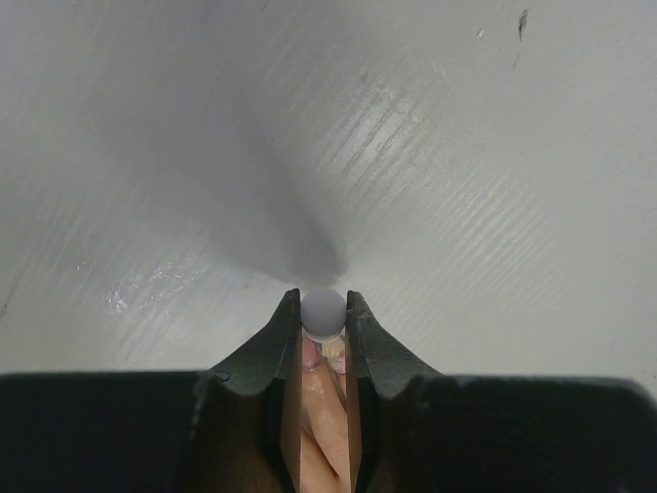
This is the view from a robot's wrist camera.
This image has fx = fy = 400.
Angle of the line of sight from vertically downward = 32 deg
